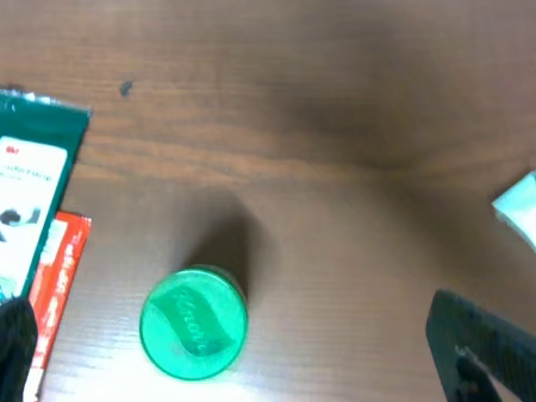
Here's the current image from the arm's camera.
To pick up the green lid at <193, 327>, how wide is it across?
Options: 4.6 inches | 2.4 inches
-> 2.4 inches
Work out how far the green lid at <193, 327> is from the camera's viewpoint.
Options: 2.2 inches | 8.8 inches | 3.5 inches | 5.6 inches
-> 8.8 inches
